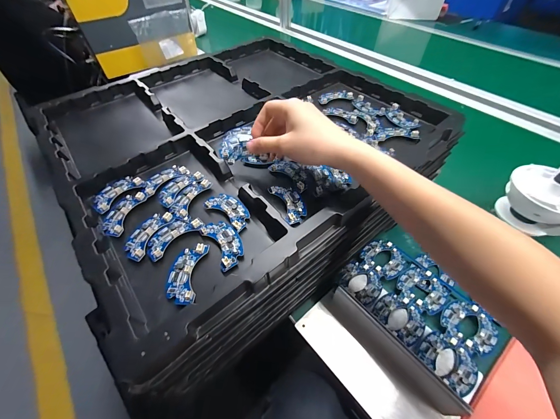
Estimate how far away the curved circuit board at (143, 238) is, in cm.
28.4
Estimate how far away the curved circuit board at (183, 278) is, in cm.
25.3
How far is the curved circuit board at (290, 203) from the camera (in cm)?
30.6
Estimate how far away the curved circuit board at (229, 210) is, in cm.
30.2
